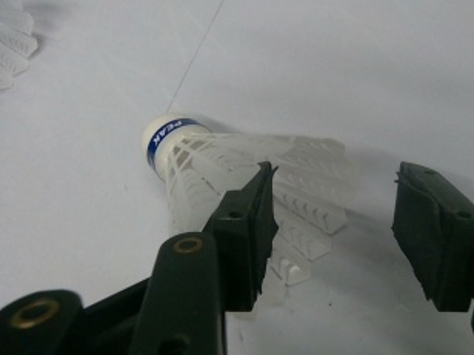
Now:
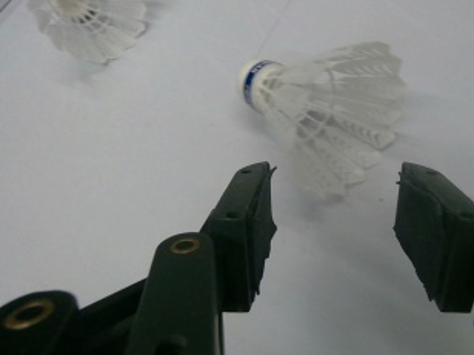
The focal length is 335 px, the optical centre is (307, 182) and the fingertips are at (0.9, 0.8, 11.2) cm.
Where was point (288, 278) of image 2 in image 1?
out of view
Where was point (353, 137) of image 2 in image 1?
[296, 216]
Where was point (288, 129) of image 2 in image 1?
[201, 204]
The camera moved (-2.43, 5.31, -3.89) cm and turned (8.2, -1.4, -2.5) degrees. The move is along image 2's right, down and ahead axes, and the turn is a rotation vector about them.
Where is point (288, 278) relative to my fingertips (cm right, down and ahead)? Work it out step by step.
Same point in image 1: out of view, so can't triangulate
Depth ≈ 14.5 cm
Right of the camera = (x - centre x) · depth / focal length = (288 - 307) · 14.5 / 335 = -0.8 cm
Down from the camera = (y - centre y) · depth / focal length = (278 - 182) · 14.5 / 335 = 4.2 cm
From the fingertips = (right, down, depth) - fingertips = (-0.8, 4.2, 14.5) - (0.9, 0.8, 11.2) = (-1.7, 3.4, 3.3) cm
Between the fingers? no
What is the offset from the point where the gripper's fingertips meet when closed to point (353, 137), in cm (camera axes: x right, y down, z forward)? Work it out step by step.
Same point in image 1: (296, 216)
Lens distortion: small
Without the rotation = (296, 216) rotated by (-8.2, 1.4, 2.5) degrees = (301, 265)
Shift in y = 265 - 137 = 128 px
Pixels from centre = 265 - 182 = 83 px
Depth = (focal length · move down - pixels from centre · move ahead) / shift = (335 · 5.31 - 83 · (-3.89)) / 128 = (1778.85 - (-322.87)) / 128 = 2101.72 / 128 = 16.4 cm
Right of the camera = (x - centre x) · depth / focal length = (353 - 307) · 16.4 / 335 = 2.3 cm
Down from the camera = (y - centre y) · depth / focal length = (137 - 182) · 16.4 / 335 = -2.2 cm
From the fingertips = (right, down, depth) - fingertips = (2.3, -2.2, 16.4) - (0.9, 0.8, 11.2) = (1.4, -3.0, 5.2) cm
Between the fingers? no
